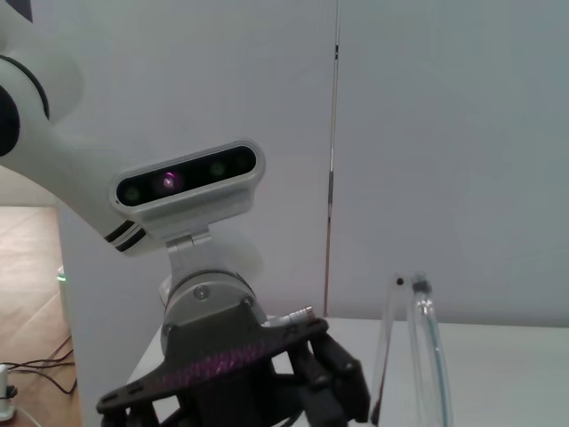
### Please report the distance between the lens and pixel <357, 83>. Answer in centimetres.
66.9 cm

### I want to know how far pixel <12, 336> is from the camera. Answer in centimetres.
223.3 cm

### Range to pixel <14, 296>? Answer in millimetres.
2594 mm

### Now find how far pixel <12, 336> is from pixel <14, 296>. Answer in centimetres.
41.6 cm

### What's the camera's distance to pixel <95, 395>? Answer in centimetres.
88.4 cm

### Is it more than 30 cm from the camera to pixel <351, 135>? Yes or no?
yes

